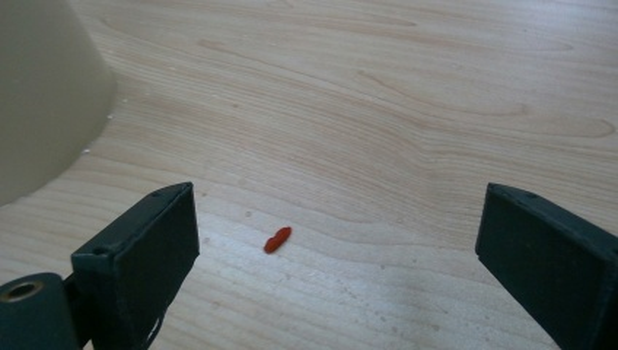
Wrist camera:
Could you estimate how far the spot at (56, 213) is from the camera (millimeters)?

Estimated at 162 millimeters.

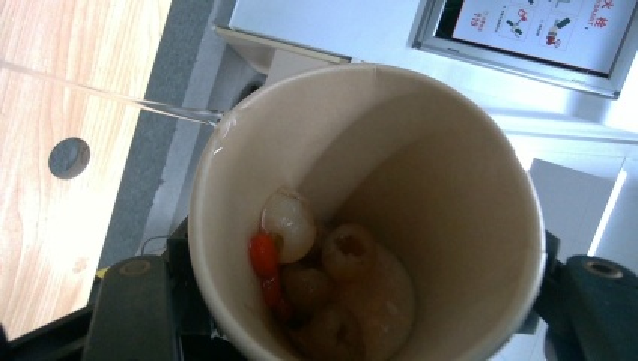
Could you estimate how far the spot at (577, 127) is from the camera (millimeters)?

Estimated at 1390 millimeters.

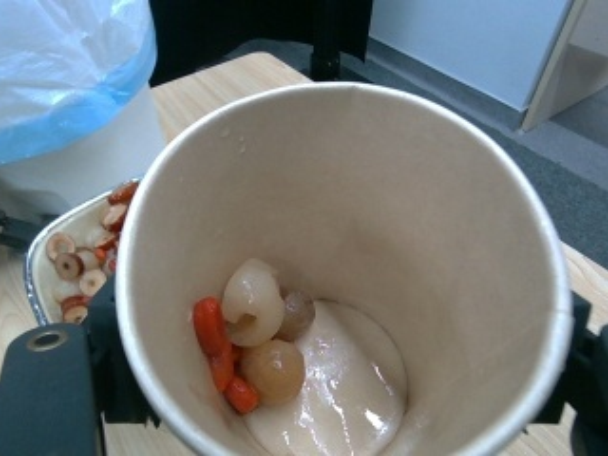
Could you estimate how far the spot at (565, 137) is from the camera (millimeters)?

Estimated at 1507 millimeters.

